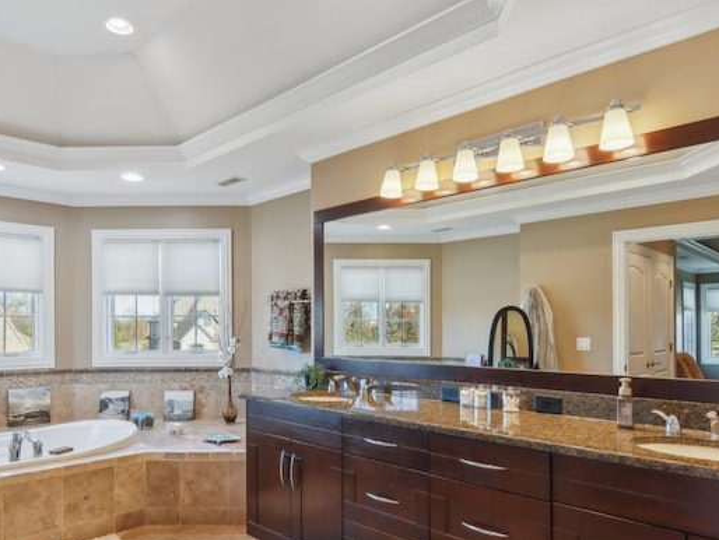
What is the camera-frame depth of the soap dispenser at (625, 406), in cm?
206.4
